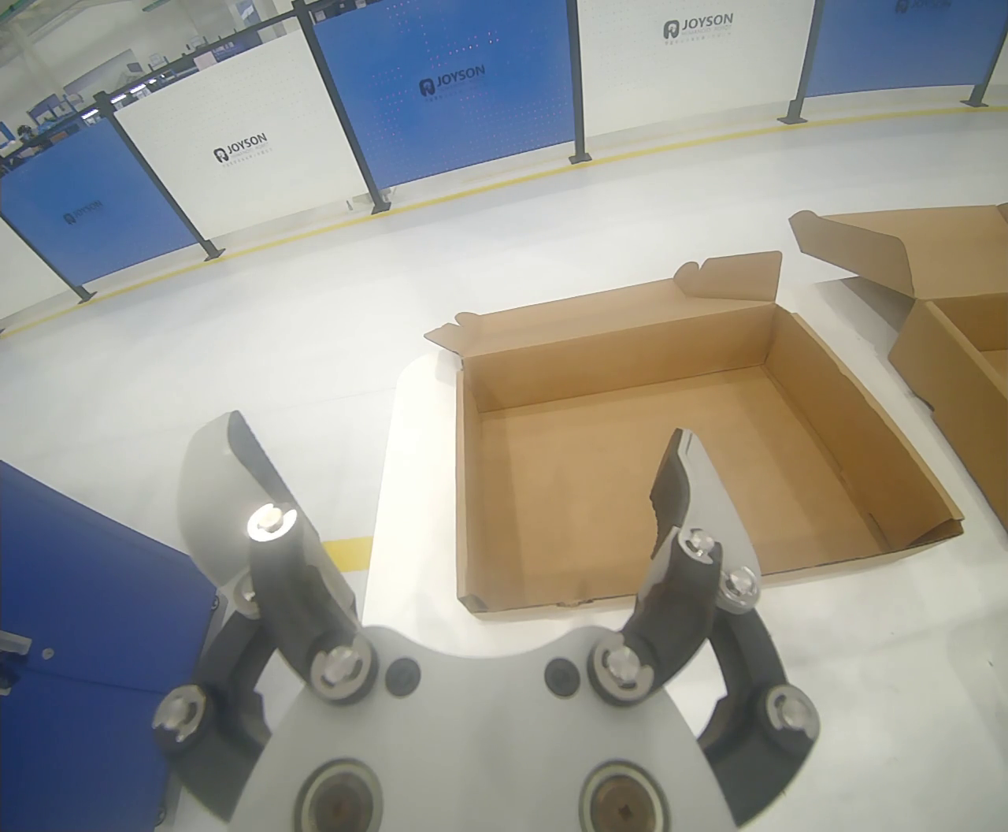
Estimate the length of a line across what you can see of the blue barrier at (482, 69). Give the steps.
Actual size ~ 143.9 cm
Edge pixels: (344, 104), (568, 48)
Apparent size = sqrt((568 - 344)**2 + (104 - 48)**2) = 231 px
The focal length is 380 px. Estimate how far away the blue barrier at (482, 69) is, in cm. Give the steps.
Distance from the camera = focal length * actual size / apparent size = 380 * 143.9 / 231 = 236.7 cm
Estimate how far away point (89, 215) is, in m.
2.632
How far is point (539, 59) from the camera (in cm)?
218.6
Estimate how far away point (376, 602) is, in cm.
31.1
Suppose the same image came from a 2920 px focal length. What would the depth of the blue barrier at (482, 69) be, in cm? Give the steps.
Distance from the camera = focal length * actual size / apparent size = 2920 * 143.9 / 231 = 1819.0 cm
